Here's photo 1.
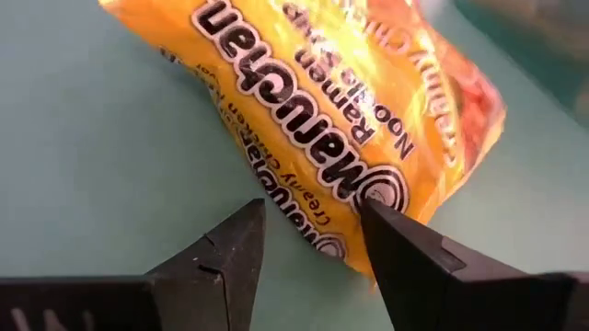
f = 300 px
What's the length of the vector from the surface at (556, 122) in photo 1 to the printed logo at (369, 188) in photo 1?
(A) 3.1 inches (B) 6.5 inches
B
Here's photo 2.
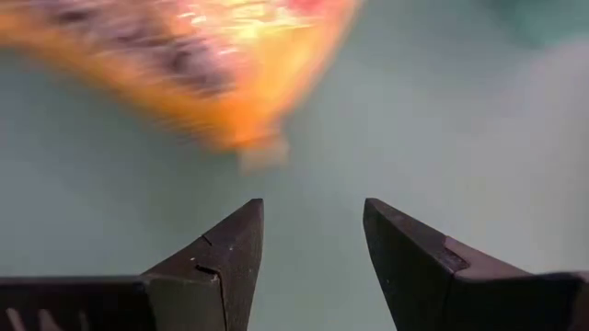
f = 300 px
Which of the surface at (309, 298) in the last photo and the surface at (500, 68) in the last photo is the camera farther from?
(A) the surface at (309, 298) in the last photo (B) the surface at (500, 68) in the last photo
B
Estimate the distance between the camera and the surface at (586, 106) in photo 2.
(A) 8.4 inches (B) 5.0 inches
A
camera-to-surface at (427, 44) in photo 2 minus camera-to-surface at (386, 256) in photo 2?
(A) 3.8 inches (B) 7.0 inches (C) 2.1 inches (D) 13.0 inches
A
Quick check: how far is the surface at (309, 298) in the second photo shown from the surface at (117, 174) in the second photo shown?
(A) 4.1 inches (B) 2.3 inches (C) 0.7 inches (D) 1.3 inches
A
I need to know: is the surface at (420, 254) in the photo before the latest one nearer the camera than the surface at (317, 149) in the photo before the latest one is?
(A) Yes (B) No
A
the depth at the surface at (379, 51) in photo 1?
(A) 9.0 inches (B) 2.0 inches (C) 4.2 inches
C
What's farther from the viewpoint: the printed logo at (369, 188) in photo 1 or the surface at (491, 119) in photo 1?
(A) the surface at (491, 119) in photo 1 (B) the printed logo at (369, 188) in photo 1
A
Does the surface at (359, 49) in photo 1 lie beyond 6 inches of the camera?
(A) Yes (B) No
B
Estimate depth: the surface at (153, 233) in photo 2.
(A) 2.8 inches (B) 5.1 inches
B
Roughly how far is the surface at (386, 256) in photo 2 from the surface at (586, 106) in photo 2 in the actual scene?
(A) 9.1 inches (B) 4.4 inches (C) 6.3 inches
A
